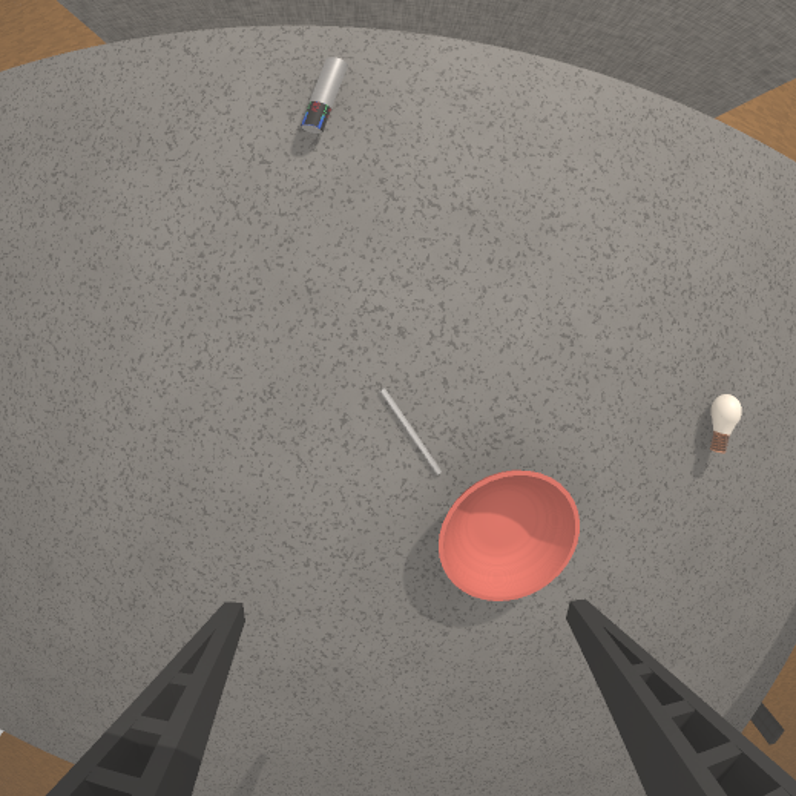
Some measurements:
The bulb lies ahead of the gripper tips, along the gripper axis, by 169mm.
The bowl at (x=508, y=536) lies ahead of the gripper tips, along the gripper axis, by 186mm.
The spot at (x=341, y=638) lies ahead of the gripper tips, along the gripper axis, by 191mm.
The driver bit lies ahead of the gripper tips, along the gripper axis, by 189mm.
The battery lies ahead of the gripper tips, along the gripper axis, by 183mm.
The spot at (x=566, y=724) lies ahead of the gripper tips, along the gripper axis, by 185mm.
